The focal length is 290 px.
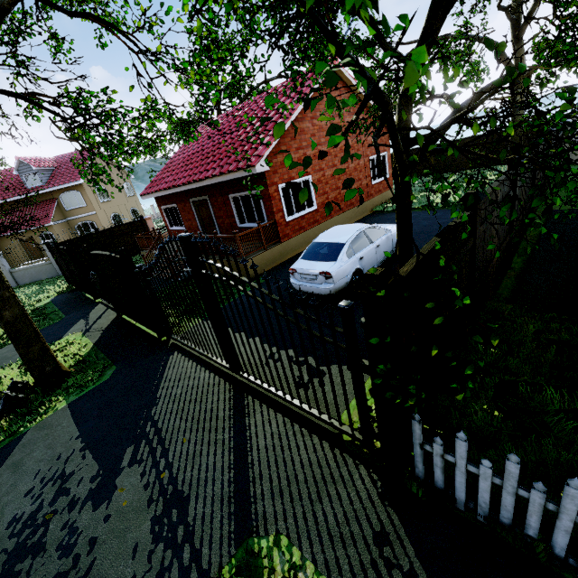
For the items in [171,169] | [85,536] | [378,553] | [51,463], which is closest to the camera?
[378,553]

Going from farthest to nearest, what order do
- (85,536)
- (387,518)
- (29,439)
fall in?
(29,439) > (85,536) > (387,518)

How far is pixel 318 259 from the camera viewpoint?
7.77 m

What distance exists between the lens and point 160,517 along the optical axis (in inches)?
145

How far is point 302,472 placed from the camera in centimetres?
379

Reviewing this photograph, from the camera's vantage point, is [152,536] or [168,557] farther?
[152,536]

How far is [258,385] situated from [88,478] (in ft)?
9.68

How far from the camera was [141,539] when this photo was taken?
3520 mm

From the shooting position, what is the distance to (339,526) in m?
3.16

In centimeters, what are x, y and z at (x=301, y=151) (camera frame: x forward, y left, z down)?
(1158, -49, -552)

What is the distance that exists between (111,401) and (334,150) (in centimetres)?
1255

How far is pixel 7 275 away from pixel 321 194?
76.0 feet

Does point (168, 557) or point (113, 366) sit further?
point (113, 366)

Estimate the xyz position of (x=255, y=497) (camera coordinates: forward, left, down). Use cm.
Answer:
(364, 43, 262)

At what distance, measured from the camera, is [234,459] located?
4.19 m

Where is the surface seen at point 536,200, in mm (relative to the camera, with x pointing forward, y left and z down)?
(1548, -1323, -476)

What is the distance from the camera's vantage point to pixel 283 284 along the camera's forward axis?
9.44 m

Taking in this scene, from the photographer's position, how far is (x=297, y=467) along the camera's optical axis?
387 cm

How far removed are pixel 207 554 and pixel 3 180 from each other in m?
41.6

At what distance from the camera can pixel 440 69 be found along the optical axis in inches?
479

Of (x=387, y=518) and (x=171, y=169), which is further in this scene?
(x=171, y=169)

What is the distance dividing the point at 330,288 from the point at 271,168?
583cm

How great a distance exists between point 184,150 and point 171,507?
17.8 m
